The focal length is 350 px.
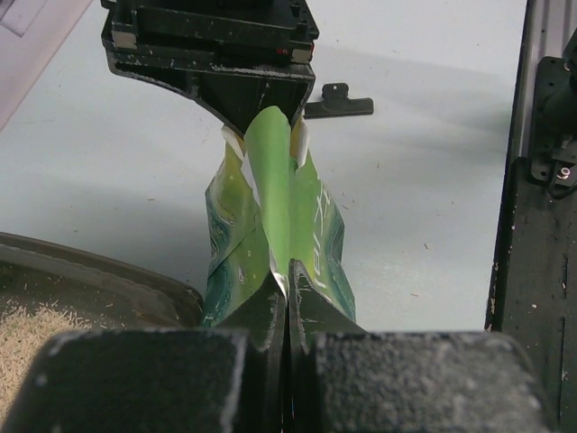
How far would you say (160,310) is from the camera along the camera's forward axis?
331 mm

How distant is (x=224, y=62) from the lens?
0.177 m

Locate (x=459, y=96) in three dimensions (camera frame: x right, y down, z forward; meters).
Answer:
(0.237, -0.173, 0.495)

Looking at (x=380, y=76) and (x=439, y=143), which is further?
(x=380, y=76)

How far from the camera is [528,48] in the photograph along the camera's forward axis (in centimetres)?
51.9

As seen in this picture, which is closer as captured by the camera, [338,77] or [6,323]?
[6,323]

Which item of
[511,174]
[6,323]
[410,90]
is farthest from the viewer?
[410,90]

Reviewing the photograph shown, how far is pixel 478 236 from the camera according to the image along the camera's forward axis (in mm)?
423

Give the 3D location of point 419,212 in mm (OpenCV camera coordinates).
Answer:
(159, -9, 437)

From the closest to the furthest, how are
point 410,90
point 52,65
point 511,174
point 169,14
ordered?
point 169,14, point 511,174, point 410,90, point 52,65

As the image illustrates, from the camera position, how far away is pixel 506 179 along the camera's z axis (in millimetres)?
447

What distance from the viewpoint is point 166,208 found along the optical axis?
17.75 inches

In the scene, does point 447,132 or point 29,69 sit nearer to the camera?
point 447,132

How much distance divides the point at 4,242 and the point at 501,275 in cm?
54.4

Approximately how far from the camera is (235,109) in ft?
0.686

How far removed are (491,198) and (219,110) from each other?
14.85 inches

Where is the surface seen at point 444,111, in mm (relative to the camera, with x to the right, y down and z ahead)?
(212, -151, 488)

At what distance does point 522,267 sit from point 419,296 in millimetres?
125

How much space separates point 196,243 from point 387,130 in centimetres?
29.4

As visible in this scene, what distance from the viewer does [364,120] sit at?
48.9 cm

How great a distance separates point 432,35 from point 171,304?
20.90 inches

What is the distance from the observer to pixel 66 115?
0.513 metres

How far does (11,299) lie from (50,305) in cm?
4.9
